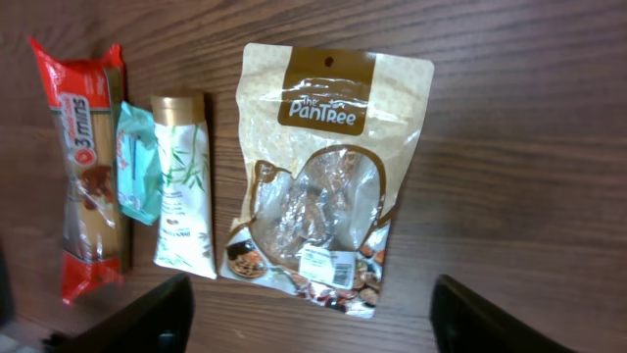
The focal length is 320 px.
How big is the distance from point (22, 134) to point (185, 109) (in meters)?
0.347

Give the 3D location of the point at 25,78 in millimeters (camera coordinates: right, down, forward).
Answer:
(-382, -129, 423)

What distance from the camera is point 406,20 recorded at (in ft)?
0.785

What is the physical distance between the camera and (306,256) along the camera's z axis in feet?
0.933

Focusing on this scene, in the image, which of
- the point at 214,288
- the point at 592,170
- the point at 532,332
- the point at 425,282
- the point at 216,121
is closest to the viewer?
the point at 532,332

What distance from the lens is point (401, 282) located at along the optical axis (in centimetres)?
29.2

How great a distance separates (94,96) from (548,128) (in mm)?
411

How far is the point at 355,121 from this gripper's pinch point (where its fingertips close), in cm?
17.7

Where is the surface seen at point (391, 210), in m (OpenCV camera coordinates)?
(0.065, 0.029, 0.257)

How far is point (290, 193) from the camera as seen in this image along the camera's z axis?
0.937 feet

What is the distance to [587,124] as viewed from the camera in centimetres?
21.3

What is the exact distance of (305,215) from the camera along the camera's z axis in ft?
0.928

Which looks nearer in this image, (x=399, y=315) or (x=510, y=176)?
(x=510, y=176)

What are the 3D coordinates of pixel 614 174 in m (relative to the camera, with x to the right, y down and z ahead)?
(0.207, -0.001, 0.214)

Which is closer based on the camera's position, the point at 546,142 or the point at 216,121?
the point at 546,142

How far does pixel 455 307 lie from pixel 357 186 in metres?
0.186

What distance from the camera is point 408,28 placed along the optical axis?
0.240 meters

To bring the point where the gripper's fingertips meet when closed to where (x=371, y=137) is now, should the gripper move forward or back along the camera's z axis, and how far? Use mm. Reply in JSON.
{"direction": "forward", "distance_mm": 157}

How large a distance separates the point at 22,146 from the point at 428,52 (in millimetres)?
563

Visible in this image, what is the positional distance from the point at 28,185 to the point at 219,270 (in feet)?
1.161

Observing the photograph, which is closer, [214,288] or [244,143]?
[244,143]

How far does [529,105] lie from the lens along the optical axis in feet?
0.731

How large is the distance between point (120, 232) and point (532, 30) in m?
0.460

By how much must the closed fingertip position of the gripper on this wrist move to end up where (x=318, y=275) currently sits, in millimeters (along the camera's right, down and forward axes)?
(8, 56, 194)

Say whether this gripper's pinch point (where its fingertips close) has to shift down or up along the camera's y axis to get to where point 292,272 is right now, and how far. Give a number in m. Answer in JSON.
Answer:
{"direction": "down", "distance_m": 0.056}

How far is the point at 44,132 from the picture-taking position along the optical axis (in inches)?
17.14

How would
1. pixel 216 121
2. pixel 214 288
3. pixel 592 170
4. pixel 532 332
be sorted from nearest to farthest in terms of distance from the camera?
pixel 532 332 < pixel 592 170 < pixel 216 121 < pixel 214 288
